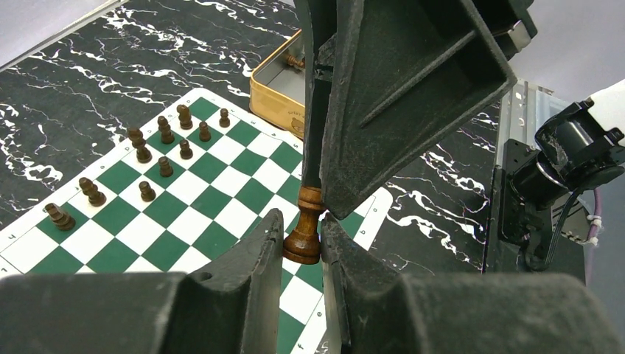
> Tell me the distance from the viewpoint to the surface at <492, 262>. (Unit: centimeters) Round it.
40 cm
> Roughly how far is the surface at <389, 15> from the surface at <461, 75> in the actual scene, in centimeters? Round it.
4 cm
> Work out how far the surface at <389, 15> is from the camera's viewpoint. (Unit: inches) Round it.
4 in
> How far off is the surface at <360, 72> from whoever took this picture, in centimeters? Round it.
11 cm
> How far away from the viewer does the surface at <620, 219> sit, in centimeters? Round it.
47 cm
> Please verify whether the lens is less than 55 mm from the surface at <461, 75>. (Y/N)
N
